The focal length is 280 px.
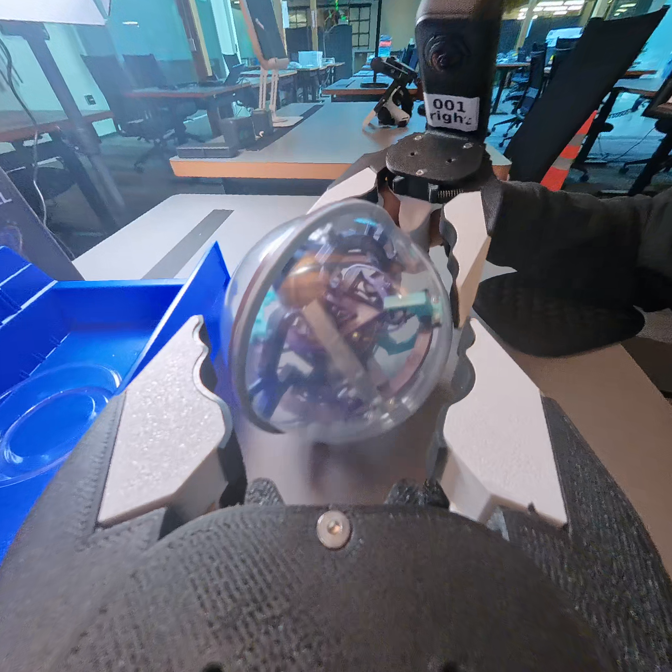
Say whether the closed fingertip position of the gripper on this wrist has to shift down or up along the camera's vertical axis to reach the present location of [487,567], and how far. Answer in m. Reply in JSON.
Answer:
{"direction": "down", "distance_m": 0.052}

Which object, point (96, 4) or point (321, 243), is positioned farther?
point (96, 4)

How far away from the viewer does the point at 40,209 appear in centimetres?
165.9

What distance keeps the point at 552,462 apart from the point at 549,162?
43.91 inches

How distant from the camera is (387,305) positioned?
5.50 inches

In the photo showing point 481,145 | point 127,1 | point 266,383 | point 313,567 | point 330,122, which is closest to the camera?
point 313,567

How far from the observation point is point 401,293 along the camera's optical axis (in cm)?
14.3

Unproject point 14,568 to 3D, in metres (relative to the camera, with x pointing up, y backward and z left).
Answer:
(-0.040, -0.048, 0.055)

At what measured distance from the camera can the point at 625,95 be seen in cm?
325.6

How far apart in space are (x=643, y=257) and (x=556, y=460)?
350 millimetres

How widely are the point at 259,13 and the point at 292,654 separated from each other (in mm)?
1257

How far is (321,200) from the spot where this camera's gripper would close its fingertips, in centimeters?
12.2

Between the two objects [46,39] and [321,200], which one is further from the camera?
[46,39]

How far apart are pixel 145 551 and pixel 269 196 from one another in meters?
0.70

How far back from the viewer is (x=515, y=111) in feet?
13.27

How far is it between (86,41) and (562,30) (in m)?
7.22

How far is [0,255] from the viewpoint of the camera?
0.27 meters

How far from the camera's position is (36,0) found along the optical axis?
0.38m

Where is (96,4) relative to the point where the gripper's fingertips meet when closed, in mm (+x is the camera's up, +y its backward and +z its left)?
(477, -266, 355)

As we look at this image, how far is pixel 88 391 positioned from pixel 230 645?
1.055 ft

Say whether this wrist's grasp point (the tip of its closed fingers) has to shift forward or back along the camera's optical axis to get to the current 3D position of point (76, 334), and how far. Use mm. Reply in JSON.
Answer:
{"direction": "forward", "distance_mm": 179}

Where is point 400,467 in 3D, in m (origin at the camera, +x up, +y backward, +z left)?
(-0.102, -0.219, -0.050)

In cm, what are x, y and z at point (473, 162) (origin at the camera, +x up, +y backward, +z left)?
(12.5, -20.4, -9.9)

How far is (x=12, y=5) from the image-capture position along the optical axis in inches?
14.63

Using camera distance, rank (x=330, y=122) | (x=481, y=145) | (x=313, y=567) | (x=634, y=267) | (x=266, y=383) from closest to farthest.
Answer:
1. (x=313, y=567)
2. (x=266, y=383)
3. (x=481, y=145)
4. (x=634, y=267)
5. (x=330, y=122)

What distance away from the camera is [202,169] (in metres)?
0.65
